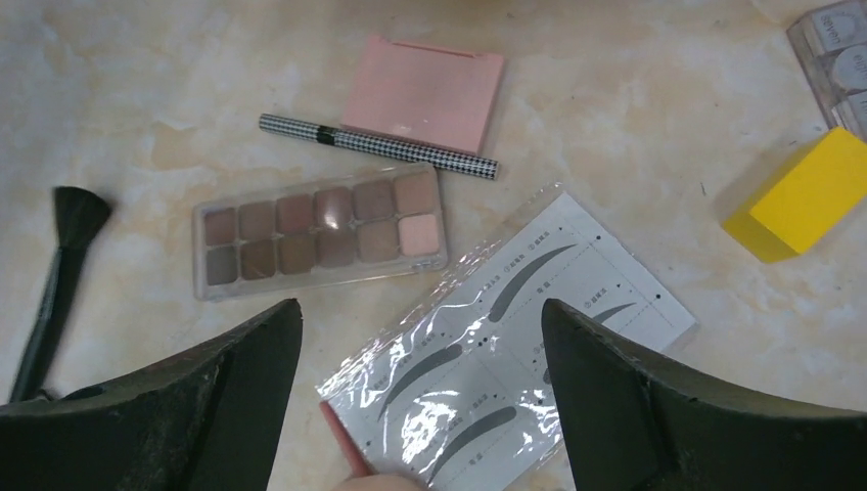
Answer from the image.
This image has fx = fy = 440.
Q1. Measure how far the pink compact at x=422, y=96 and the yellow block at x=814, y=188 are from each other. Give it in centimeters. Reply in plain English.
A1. Straight-line distance, the pink compact at x=422, y=96 to the yellow block at x=814, y=188: 17.1 cm.

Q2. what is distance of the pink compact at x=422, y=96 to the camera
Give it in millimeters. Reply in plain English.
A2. The estimated depth of the pink compact at x=422, y=96 from the camera is 224 mm.

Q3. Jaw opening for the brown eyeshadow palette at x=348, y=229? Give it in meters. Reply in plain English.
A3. The span of the brown eyeshadow palette at x=348, y=229 from edge to edge is 0.054 m.

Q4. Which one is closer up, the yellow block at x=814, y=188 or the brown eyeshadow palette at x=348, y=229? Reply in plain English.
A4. Comparing the yellow block at x=814, y=188 with the brown eyeshadow palette at x=348, y=229, the nearer to the camera is the yellow block.

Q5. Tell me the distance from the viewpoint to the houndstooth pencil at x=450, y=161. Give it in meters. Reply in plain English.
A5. The distance from the camera to the houndstooth pencil at x=450, y=161 is 0.216 m.

